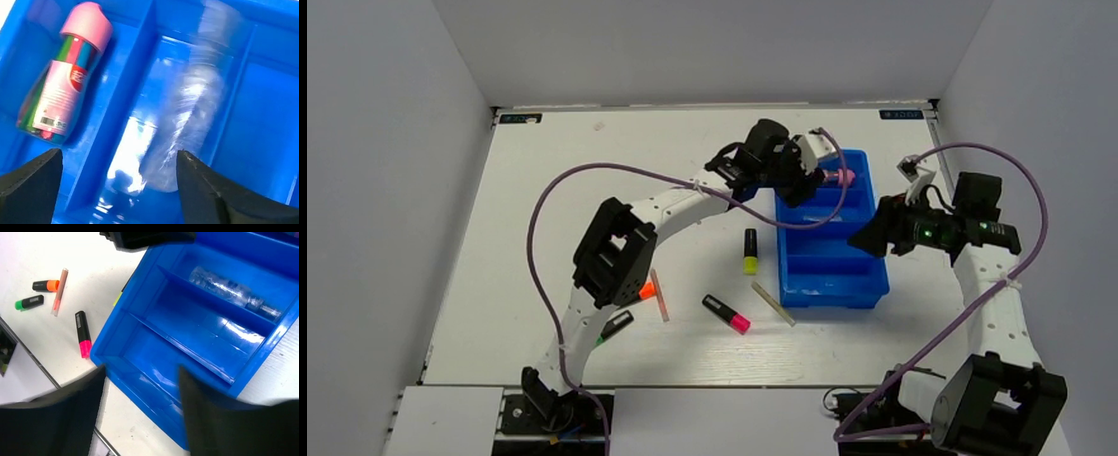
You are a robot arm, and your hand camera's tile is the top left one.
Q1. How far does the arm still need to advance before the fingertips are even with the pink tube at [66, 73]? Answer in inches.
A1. 4 inches

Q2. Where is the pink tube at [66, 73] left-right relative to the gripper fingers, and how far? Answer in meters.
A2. Left by 0.05 meters

